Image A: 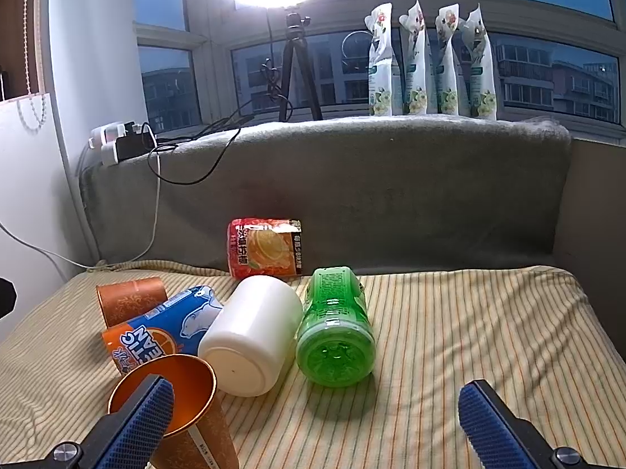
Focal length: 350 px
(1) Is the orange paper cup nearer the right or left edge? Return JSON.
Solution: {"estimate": "left"}
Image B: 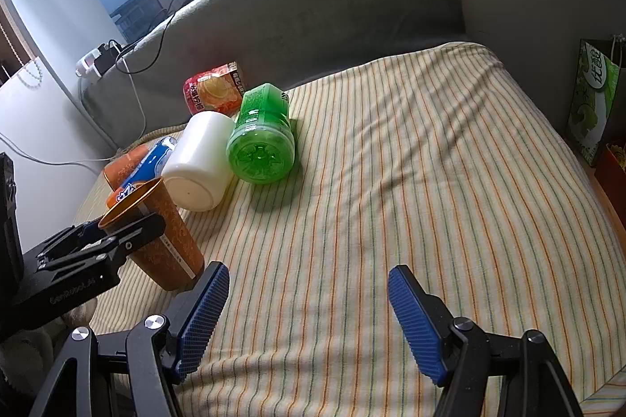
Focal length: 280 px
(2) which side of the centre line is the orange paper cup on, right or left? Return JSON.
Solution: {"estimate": "left"}
